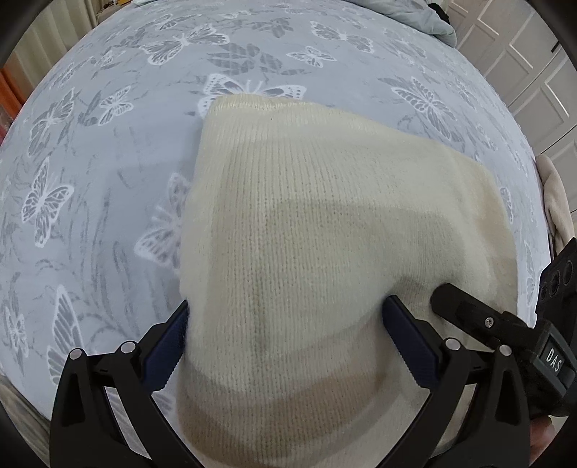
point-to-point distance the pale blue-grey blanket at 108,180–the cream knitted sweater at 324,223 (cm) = 18
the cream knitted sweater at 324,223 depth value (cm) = 11
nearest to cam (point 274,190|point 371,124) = point 274,190
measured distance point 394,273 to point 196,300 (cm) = 10
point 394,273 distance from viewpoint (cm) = 11
